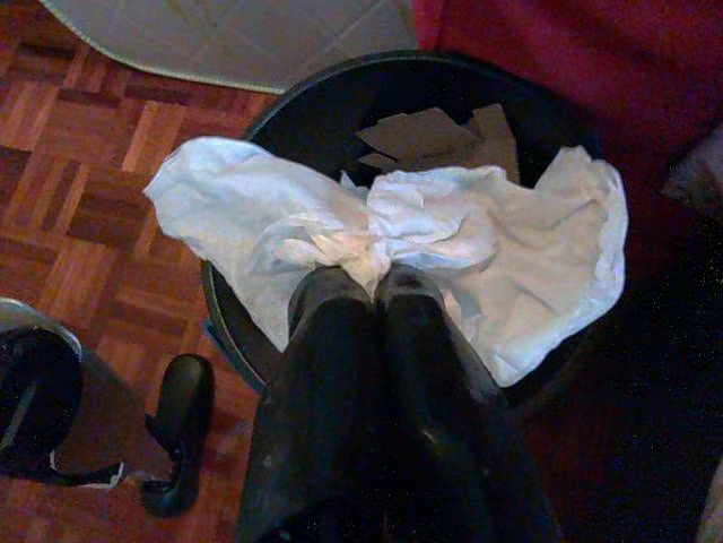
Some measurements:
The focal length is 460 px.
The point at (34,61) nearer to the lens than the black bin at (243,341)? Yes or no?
no
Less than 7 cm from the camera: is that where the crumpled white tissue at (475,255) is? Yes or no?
no
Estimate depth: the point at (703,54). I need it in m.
About 0.236 m.
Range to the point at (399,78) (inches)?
It's roughly 14.2 in from the lens.
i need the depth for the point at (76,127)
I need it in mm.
The camera is 727 mm from the point at (76,127).
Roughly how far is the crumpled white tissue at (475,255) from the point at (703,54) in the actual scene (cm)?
My estimate is 22.5 cm.
